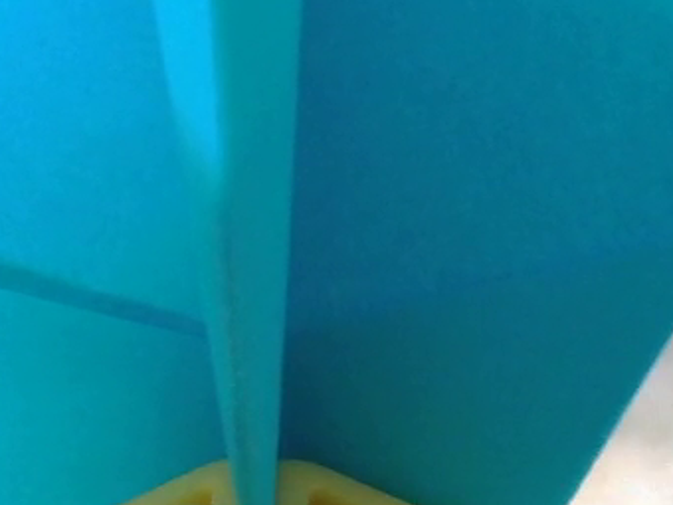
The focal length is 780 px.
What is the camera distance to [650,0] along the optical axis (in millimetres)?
90

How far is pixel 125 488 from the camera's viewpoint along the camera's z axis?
8.9 cm

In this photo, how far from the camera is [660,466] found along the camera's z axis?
12.3 centimetres

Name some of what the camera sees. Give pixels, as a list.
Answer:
- folded teal paper [458,119]

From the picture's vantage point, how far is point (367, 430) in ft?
0.282

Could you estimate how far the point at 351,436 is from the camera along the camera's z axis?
86 millimetres

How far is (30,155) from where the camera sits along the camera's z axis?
80 mm

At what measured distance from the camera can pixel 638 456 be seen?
0.403 feet

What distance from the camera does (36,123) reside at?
3.13 inches
